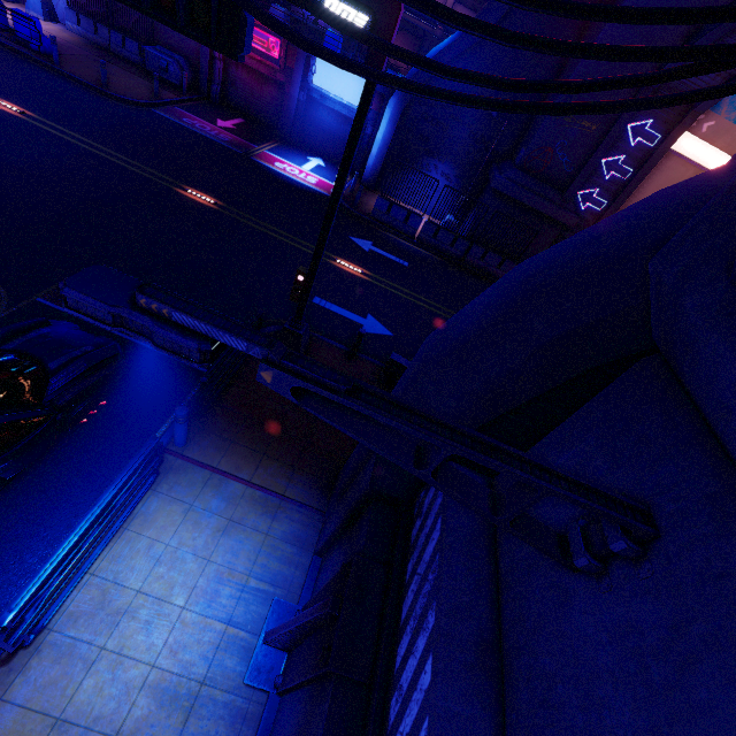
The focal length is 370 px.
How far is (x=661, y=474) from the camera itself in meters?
2.08

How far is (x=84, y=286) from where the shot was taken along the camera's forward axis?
1.69 metres

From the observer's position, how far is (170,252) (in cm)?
1128

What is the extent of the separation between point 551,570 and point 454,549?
1.09 m

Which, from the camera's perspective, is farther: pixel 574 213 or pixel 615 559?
pixel 574 213

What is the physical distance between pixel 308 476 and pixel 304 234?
1090 centimetres

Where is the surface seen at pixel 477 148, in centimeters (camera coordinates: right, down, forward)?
(578, -1153, 1938)

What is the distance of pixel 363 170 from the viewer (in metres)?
22.7

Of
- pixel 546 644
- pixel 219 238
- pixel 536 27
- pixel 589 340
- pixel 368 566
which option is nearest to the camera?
pixel 546 644

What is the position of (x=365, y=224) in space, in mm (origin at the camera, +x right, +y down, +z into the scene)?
(-141, -7034, 18078)

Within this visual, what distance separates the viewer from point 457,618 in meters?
3.02

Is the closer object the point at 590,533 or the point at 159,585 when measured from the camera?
the point at 590,533

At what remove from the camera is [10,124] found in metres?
12.8

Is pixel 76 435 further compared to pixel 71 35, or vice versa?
pixel 71 35

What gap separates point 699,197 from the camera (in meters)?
3.16

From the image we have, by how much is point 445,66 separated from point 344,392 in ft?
12.9

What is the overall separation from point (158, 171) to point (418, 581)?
1677 cm

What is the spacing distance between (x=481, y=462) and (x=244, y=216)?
49.3ft

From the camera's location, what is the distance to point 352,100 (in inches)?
806

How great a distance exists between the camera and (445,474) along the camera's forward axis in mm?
2113

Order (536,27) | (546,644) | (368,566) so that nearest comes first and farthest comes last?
(546,644), (368,566), (536,27)

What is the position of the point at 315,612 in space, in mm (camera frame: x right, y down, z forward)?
(-592, 2763, 4160)

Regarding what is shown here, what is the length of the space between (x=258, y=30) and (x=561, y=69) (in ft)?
50.3
